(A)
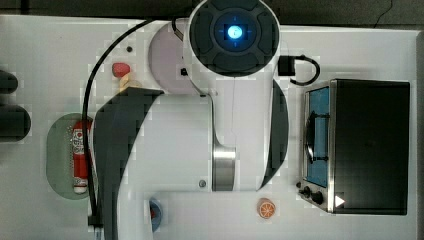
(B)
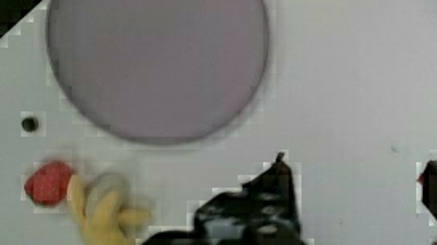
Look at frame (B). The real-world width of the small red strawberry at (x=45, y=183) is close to 5.4 cm.
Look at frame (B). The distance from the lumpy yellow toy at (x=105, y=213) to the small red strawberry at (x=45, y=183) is 7.7 cm.
